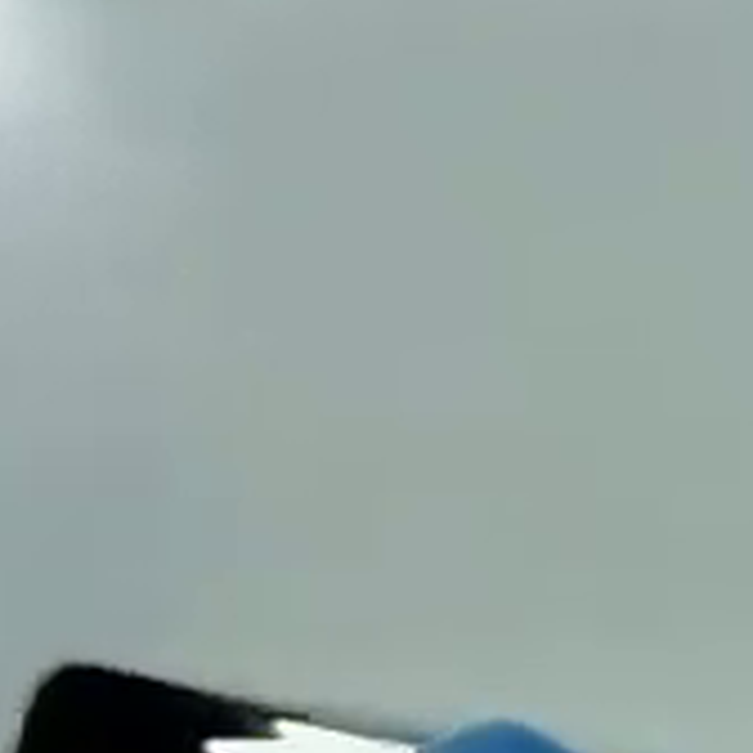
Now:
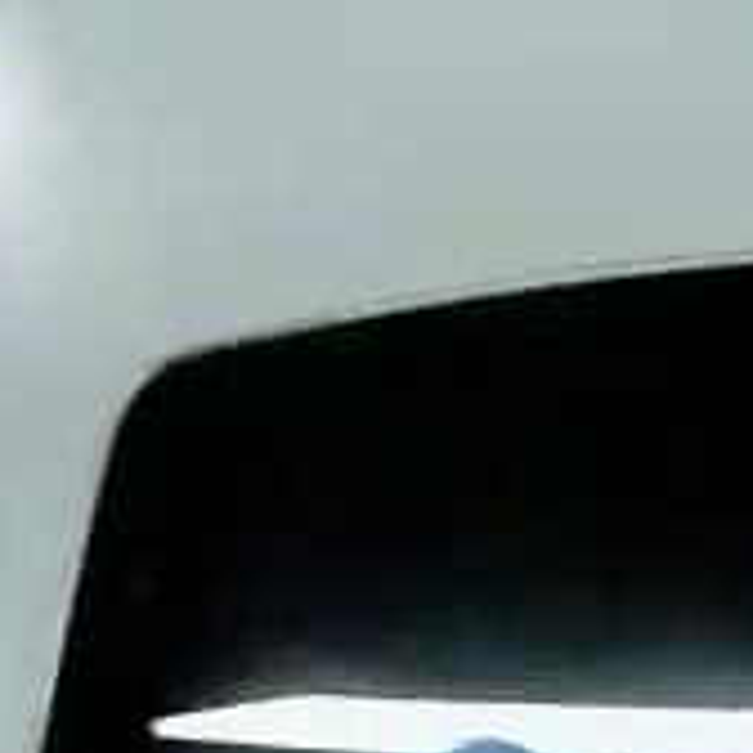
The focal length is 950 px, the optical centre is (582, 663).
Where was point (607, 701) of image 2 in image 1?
out of view
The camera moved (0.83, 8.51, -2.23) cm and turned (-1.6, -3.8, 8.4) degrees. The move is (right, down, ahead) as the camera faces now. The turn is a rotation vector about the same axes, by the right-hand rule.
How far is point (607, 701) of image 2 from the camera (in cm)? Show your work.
In image 1: out of view, so can't triangulate
Estimated depth ≈ 14.7 cm
